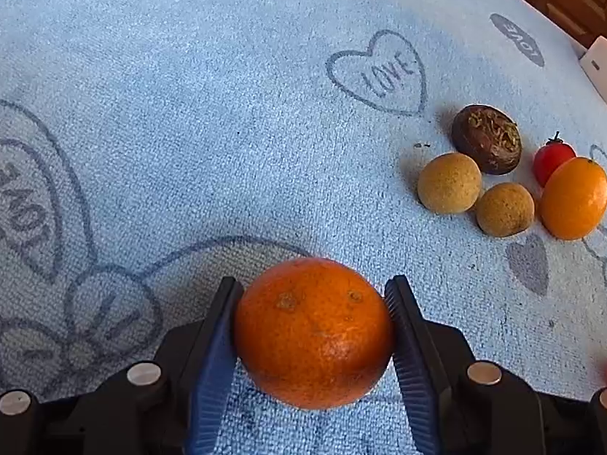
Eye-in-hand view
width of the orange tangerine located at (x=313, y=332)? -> Roughly 3.6 centimetres
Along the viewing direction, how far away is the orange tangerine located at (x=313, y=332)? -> Roughly 9.2 centimetres
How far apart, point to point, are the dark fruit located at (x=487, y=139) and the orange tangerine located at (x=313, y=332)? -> Roughly 15.9 centimetres
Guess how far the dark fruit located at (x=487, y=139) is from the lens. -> Roughly 21.4 centimetres
